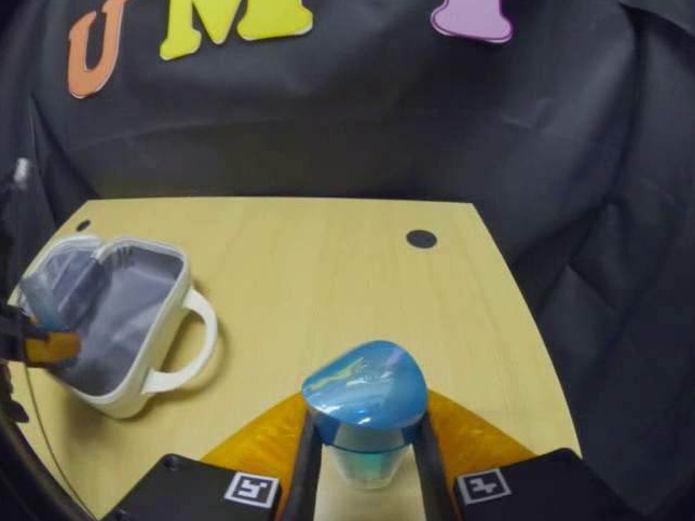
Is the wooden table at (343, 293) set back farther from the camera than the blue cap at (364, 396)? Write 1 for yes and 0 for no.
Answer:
1
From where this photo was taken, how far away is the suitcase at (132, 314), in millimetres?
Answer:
423 mm.
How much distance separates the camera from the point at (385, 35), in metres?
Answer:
0.452 m.
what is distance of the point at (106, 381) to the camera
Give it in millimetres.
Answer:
325 mm.
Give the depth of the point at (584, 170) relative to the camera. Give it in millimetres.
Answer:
620 mm.
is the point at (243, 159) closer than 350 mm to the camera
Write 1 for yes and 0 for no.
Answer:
0
